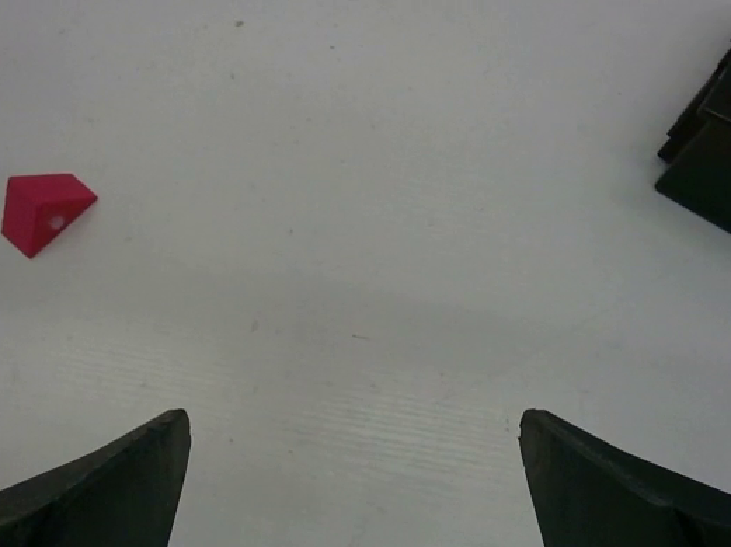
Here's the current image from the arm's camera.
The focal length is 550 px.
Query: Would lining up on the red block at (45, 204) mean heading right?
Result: no
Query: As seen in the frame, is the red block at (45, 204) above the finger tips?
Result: yes
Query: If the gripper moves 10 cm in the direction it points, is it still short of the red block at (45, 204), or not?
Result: yes
